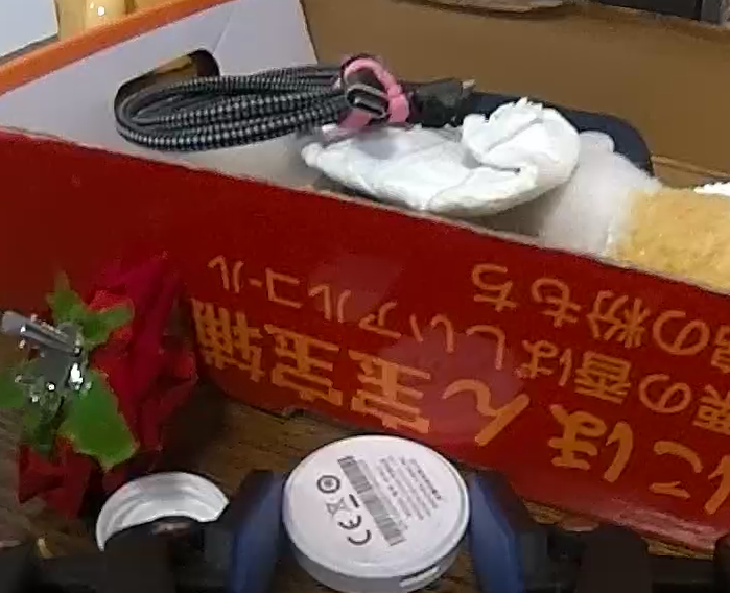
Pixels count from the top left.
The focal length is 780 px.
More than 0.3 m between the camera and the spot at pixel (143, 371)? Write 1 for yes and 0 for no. 0
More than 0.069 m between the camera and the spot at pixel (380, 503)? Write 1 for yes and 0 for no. 1
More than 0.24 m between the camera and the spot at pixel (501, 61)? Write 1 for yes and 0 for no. 1
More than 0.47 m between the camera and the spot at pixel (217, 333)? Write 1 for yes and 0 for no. 0
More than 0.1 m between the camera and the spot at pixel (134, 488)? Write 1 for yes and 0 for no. 1
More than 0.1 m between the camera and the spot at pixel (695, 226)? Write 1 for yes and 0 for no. 1
